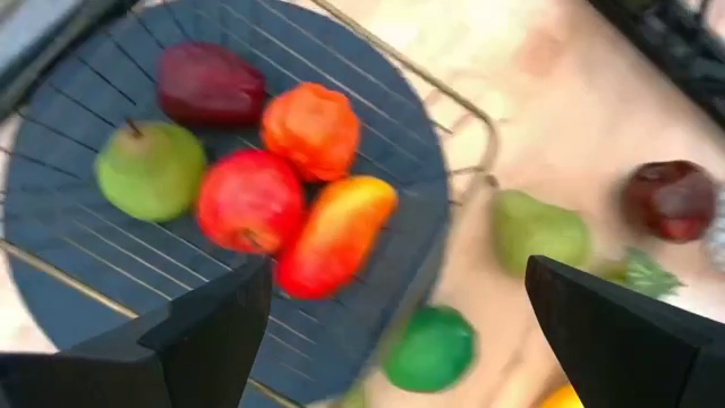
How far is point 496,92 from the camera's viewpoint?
15.41 inches

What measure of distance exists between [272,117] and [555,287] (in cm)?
23.7

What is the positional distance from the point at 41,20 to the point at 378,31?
0.952 feet

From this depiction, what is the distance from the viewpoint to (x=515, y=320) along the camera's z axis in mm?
371

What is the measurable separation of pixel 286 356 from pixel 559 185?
12.93 inches

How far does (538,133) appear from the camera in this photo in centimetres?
39.7

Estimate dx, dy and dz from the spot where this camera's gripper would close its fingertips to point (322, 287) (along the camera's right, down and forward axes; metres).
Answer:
(-0.044, 0.043, 0.178)

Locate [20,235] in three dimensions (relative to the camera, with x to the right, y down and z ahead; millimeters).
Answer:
(-276, 22, 291)

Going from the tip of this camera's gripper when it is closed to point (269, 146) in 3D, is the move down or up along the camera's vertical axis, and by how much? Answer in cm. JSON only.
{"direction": "up", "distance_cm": 6.7}

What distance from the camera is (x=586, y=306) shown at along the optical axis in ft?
0.261

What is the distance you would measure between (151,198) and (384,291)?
0.209 meters

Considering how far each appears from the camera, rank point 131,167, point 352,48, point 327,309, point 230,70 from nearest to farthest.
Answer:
point 131,167, point 230,70, point 327,309, point 352,48

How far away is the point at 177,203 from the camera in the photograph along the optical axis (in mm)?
277

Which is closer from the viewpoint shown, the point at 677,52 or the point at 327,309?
the point at 327,309

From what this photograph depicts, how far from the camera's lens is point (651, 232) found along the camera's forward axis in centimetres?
37.2

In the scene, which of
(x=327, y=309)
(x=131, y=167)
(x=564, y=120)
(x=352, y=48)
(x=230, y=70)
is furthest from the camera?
(x=564, y=120)

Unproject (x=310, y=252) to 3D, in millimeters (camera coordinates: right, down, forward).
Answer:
(-42, 34, 282)

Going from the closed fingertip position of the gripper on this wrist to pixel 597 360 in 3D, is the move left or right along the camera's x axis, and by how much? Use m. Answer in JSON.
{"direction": "right", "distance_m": 0.039}

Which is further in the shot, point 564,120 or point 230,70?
point 564,120

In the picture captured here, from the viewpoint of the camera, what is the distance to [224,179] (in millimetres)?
260

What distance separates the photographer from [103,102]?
31.2 centimetres

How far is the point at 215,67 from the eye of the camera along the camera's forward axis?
27.5 centimetres

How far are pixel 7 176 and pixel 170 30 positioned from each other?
179 millimetres

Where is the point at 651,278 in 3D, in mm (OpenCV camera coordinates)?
(262, 65, 332)

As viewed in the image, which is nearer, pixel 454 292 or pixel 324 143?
pixel 324 143

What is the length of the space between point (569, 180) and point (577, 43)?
16.1 centimetres

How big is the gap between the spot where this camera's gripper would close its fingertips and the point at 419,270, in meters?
0.251
